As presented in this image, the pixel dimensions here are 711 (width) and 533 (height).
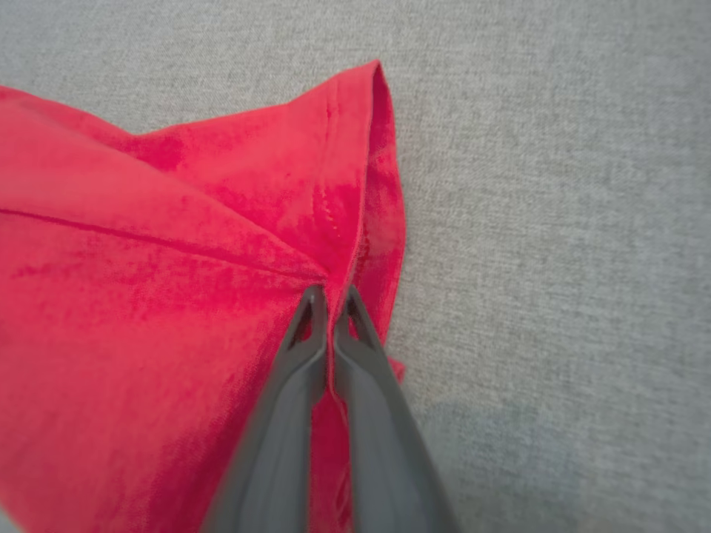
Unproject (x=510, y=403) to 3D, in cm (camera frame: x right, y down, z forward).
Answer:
(3.9, 3.5, 9.7)

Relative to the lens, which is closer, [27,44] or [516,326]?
[516,326]

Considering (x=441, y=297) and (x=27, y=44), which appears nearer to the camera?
(x=441, y=297)

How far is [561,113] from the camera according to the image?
0.115 metres

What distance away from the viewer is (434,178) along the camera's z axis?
0.376 feet

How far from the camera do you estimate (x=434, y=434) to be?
0.098m

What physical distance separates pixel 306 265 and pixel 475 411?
0.195ft

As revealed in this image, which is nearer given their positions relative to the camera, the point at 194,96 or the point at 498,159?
the point at 498,159

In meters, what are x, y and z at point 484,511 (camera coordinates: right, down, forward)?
(0.032, 0.060, 0.092)

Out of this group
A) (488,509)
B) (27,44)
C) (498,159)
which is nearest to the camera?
(488,509)

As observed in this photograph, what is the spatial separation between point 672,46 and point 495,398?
4.73 inches

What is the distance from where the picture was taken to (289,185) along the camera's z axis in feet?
0.377

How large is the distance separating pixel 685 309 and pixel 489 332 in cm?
4.7

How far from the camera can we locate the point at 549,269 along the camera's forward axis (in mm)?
103

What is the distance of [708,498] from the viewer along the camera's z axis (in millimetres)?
86

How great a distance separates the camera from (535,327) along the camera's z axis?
0.100 m

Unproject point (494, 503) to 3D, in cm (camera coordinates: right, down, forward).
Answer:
(3.4, 5.8, 9.2)

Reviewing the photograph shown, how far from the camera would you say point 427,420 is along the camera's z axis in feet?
0.323

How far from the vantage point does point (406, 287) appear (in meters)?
0.108

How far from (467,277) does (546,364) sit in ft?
0.095

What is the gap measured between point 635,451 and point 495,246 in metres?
0.058

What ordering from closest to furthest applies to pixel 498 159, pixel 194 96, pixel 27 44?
pixel 498 159, pixel 194 96, pixel 27 44

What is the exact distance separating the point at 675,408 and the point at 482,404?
44 millimetres
